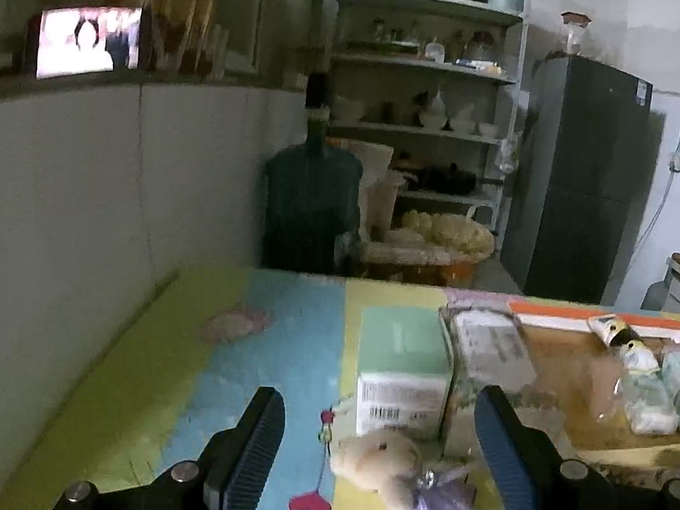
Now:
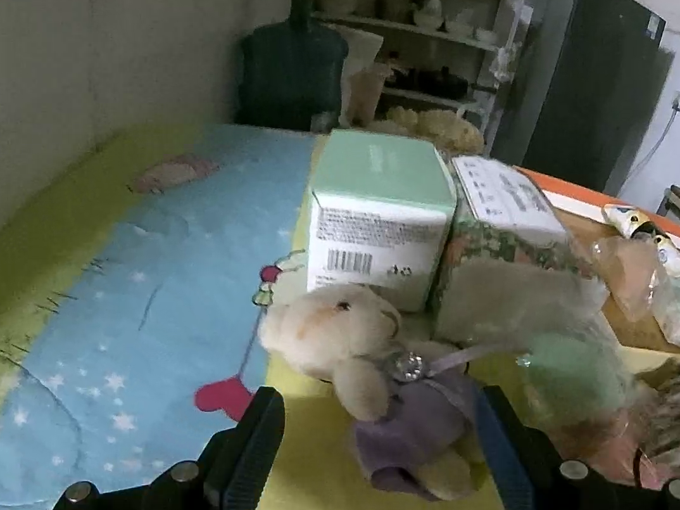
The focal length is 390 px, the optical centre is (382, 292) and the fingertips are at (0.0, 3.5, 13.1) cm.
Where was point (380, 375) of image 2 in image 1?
[408, 488]
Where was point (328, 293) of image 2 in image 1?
[372, 437]
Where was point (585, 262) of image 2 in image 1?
[548, 396]
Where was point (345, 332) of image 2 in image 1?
[385, 463]
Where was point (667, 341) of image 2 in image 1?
[633, 432]
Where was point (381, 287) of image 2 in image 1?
[407, 427]
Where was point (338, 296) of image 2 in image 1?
[379, 440]
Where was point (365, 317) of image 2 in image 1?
[397, 452]
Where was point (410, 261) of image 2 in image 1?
[425, 409]
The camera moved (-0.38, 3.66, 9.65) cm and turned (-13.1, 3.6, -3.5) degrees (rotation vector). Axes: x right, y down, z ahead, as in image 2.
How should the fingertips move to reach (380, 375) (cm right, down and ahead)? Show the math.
Match in image 1: (408, 488)
Lens distortion: too large to triangulate
Depth ≈ 13.8 cm
Right of the camera = (x − centre x) × depth / focal length = (380 − 382) × 13.8 / 390 = -0.1 cm
Down from the camera = (y − centre y) × depth / focal length = (375 − 292) × 13.8 / 390 = 2.9 cm
Offset = (right, down, depth) − fingertips = (-0.1, 2.9, 13.8) − (0.0, 3.5, 13.1) = (-0.1, -0.6, 0.7) cm
Between the fingers? maybe
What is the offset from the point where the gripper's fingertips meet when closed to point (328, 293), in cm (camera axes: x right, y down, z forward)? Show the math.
Match in image 1: (372, 437)
Lens distortion: too large to triangulate
Depth ≈ 16.1 cm
Right of the camera = (x − centre x) × depth / focal length = (328 − 382) × 16.1 / 390 = -2.2 cm
Down from the camera = (y − centre y) × depth / focal length = (293 − 292) × 16.1 / 390 = 0.0 cm
Offset = (right, down, depth) − fingertips = (-2.2, 0.0, 16.1) − (0.0, 3.5, 13.1) = (-2.2, -3.5, 3.0) cm
Between the fingers? no
